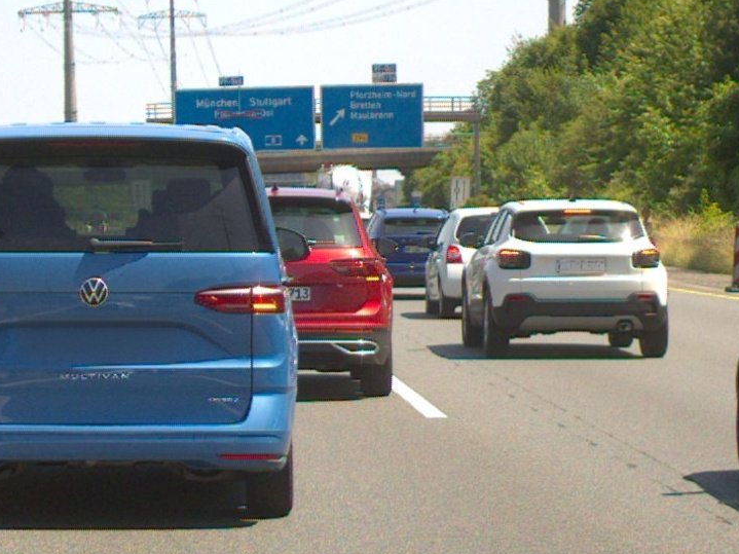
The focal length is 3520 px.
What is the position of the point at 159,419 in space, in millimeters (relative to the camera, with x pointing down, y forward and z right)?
(643, 15975, -952)

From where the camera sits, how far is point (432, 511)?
1741 centimetres

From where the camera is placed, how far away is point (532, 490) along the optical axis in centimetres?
1853

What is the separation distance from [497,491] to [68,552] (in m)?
3.72

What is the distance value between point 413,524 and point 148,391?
151 cm

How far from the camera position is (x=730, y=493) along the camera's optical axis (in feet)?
60.6

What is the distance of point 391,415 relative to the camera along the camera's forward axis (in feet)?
81.7

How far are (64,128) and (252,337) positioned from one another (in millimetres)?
1354

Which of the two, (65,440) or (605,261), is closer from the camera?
(65,440)

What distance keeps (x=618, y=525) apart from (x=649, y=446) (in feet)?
16.3

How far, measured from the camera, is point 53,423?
52.4 feet

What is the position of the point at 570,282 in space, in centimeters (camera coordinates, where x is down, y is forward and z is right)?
(5, 3360, 191)

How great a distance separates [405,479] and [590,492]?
1.18 meters

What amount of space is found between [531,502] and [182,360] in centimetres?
264

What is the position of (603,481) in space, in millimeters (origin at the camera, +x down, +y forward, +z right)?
(1097, 19165, 1270)

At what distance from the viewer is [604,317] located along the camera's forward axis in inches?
1331

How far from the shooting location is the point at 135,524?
16.4 meters

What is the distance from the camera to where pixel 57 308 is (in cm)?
1594

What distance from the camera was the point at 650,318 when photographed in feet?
111
